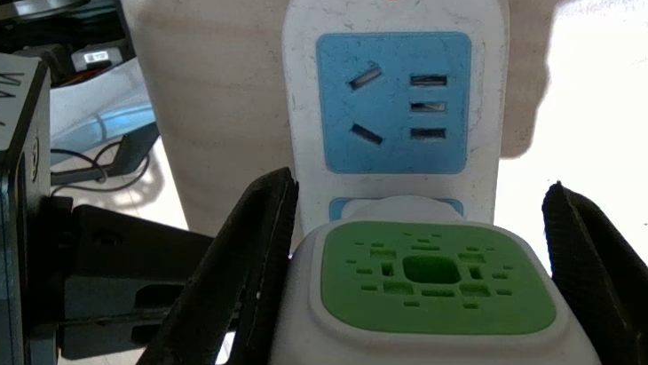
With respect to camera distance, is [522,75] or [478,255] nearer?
[478,255]

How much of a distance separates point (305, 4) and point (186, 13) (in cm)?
7.8

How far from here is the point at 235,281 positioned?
9.3 cm

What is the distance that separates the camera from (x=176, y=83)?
0.20 meters

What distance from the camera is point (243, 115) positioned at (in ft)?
0.64

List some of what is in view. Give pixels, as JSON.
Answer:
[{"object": "power strip", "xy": [397, 4]}]

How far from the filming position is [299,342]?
0.07 meters

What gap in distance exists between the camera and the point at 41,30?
83.8 cm

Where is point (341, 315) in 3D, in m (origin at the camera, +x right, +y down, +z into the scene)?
(0.002, 0.018, 0.076)

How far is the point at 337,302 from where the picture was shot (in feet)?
0.26

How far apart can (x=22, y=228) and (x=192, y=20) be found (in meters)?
0.08

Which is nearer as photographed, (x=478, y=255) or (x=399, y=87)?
(x=478, y=255)

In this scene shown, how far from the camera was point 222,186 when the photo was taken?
0.687 ft

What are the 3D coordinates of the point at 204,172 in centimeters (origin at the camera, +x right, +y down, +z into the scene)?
(-4.2, -0.3, 20.9)

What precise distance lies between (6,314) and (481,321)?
11.4 cm

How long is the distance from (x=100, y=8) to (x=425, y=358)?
2.721ft

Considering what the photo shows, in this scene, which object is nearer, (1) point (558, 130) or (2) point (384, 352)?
(2) point (384, 352)

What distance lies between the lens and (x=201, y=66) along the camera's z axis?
7.53 inches
